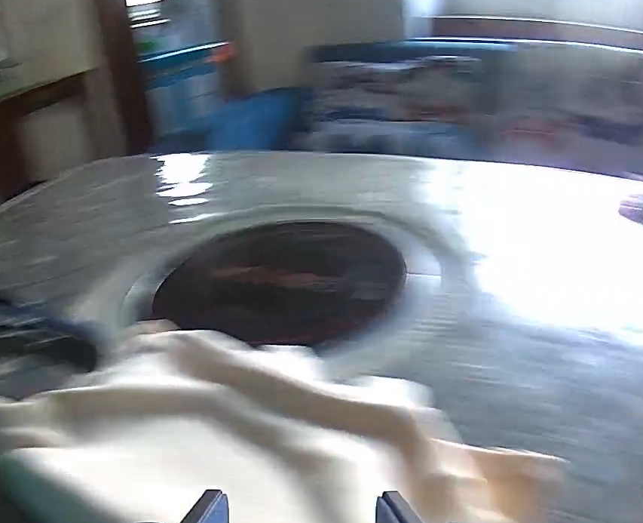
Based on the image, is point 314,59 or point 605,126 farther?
point 314,59

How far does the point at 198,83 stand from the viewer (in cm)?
370.3

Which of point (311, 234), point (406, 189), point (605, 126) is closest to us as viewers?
point (311, 234)

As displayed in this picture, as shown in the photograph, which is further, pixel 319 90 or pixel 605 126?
pixel 319 90

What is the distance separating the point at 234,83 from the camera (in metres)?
2.472

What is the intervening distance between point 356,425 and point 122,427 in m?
0.119

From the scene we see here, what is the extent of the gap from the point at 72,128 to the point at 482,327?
3.081 metres

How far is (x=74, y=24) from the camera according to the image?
104.45 inches

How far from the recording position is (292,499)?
19.7 centimetres

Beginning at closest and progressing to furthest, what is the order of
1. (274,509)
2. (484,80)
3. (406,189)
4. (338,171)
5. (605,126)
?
(274,509), (406,189), (338,171), (605,126), (484,80)

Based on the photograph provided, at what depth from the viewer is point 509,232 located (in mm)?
484

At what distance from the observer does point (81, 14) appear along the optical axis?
8.590 ft

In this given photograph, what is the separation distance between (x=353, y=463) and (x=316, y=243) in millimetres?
311

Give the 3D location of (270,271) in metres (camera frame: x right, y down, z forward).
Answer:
(-0.042, 0.008, 0.463)

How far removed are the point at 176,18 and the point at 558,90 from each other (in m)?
3.227

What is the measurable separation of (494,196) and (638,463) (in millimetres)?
374

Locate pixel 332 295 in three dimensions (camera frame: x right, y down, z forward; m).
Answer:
(0.008, 0.025, 0.416)

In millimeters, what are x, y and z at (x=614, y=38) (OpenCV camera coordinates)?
(1169, -956, 1927)

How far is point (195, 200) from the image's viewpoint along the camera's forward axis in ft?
2.167

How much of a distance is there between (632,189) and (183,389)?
0.537 meters

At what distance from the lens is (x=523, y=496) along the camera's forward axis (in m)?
0.209

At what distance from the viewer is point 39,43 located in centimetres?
276.0

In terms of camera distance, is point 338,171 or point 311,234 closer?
point 311,234
